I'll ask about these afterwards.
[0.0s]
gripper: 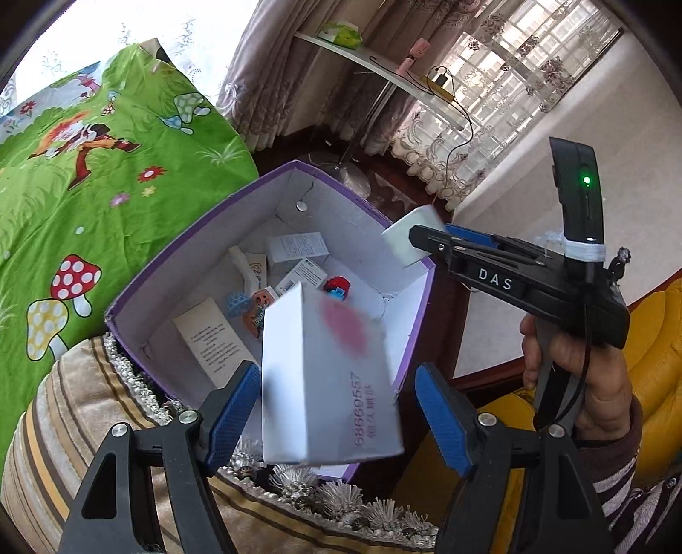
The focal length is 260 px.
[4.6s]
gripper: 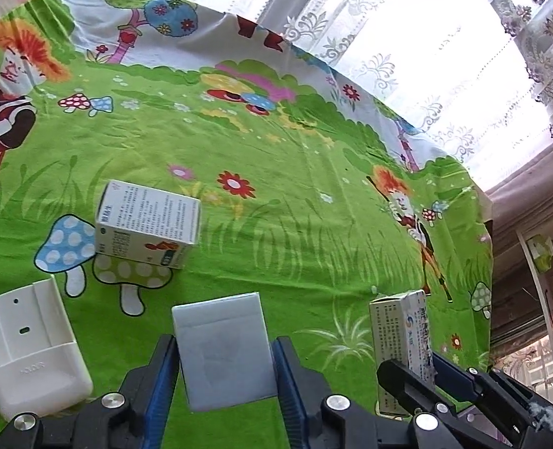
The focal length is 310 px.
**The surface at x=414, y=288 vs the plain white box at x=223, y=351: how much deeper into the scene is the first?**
Roughly 29.3 cm.

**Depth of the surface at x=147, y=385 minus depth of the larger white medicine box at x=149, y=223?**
Roughly -11.1 cm.

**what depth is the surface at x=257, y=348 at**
Roughly 10.4 cm.

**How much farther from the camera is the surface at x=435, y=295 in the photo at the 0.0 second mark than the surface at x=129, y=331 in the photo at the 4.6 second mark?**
106.9 cm.

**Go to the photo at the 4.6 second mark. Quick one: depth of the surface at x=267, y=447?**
Roughly 18.0 cm.

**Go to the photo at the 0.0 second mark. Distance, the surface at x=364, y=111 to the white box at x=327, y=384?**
Roughly 158.1 cm.

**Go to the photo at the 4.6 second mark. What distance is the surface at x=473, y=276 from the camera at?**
Roughly 48.3 cm.

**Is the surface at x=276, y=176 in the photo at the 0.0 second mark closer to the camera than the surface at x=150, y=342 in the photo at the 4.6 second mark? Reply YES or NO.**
NO.

